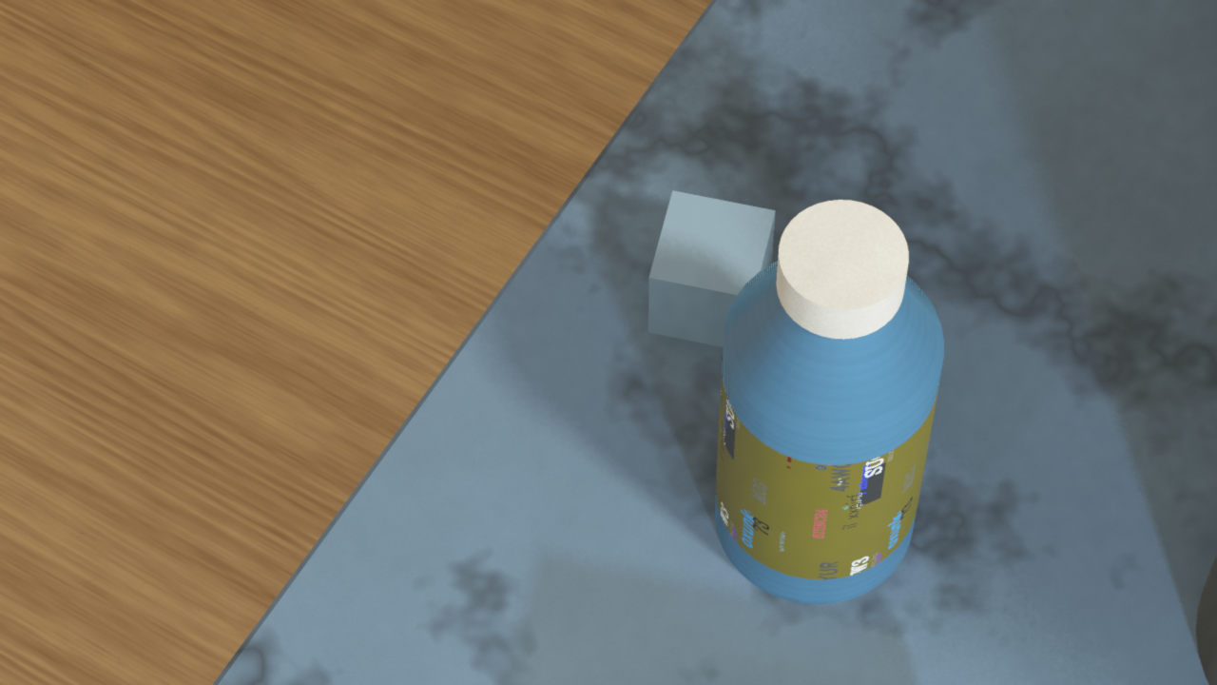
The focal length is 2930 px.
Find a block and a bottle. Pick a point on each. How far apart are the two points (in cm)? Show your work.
Block: at (705, 264), depth ≈ 79.4 cm
Bottle: at (826, 408), depth ≈ 69.2 cm
Gap across the image ≈ 4.5 cm
Depth gap = 79.4 − 69.2 = 10.2 cm
Straight-line distance = √(gap across the image² + depth gap²) = √(4.5² + 10.2²) = 11.1 cm
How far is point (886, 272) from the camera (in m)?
0.67
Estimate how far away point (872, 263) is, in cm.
67.4
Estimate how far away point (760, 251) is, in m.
0.80
